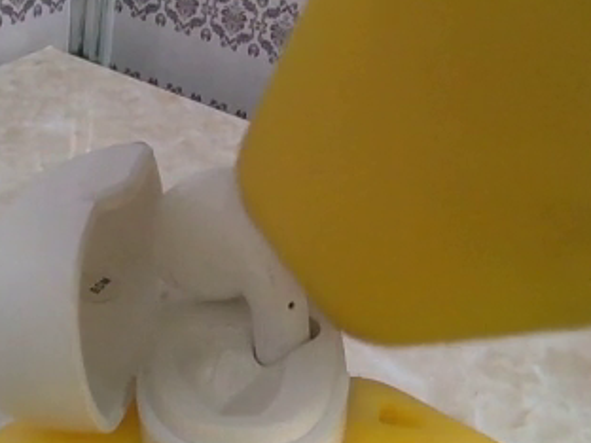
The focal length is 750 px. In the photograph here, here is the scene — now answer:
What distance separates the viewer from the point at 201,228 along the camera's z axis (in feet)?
0.27

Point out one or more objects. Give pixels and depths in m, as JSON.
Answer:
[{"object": "open charging case", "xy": [230, 425], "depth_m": 0.067}, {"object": "lid", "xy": [50, 301], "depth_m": 0.062}]

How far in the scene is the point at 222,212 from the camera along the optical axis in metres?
0.08

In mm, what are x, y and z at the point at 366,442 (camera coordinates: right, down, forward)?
(7, 21, 75)

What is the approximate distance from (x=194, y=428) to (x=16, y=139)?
0.61 meters

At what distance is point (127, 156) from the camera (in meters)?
0.08

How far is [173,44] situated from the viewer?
2.726 ft

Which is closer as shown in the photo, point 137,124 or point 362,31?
point 362,31

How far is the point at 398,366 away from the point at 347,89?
17.85 inches

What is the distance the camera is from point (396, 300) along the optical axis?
0.148ft

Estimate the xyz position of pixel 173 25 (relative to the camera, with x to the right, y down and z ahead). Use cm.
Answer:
(-13.8, -22.1, 82.0)

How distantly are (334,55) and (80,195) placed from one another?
4.1 cm

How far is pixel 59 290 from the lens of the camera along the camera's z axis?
63 millimetres

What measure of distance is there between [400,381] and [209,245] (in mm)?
405

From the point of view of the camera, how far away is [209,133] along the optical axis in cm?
70.1

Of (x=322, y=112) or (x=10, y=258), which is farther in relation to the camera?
(x=10, y=258)

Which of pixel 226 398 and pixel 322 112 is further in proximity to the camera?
pixel 226 398

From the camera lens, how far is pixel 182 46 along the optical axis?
82.7 centimetres
